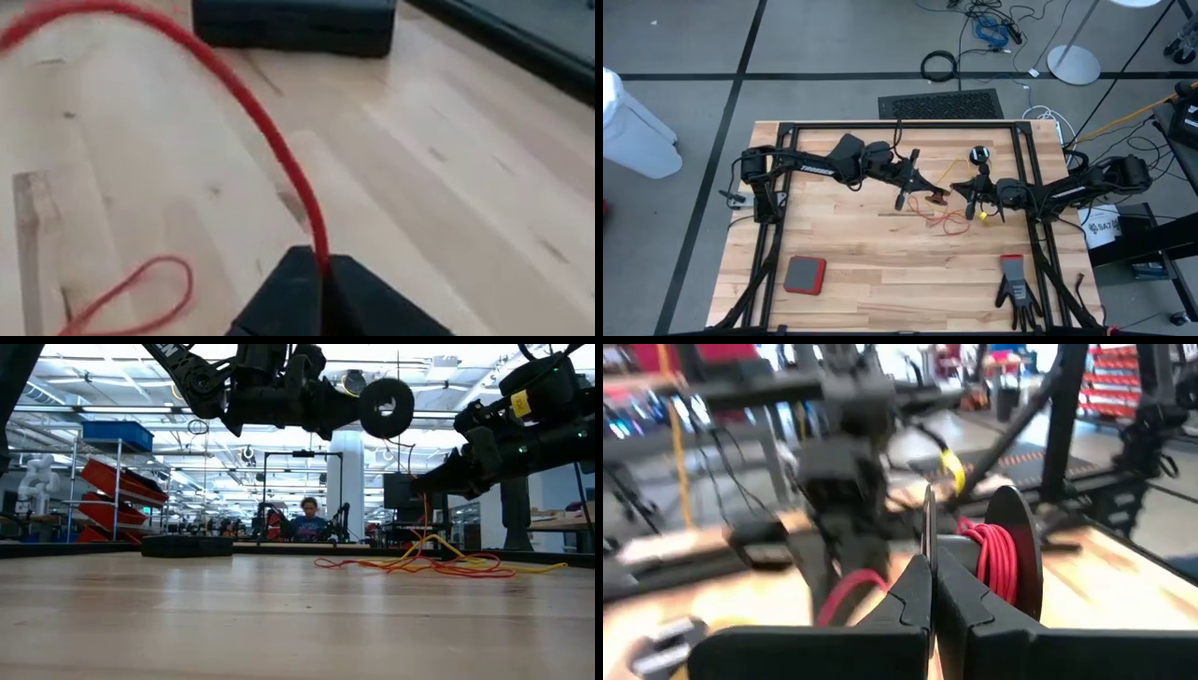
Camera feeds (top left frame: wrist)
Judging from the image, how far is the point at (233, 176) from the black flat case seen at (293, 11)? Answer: Measured point to point, the point at (233, 176) and the black flat case seen at (293, 11) are 18.0 centimetres apart.
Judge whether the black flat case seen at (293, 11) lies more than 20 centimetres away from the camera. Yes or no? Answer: Yes.
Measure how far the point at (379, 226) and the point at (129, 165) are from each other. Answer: The distance of the point at (379, 226) from the point at (129, 165) is about 14.6 centimetres.
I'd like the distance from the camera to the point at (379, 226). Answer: From the lens, the point at (379, 226) is about 30.2 centimetres away.
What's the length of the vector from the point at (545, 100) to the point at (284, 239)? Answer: Going straight from the point at (545, 100) to the point at (284, 239) covers 23.0 centimetres.
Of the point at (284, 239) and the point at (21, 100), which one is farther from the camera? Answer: Depth comparison of the point at (21, 100) and the point at (284, 239): the farther is the point at (21, 100).
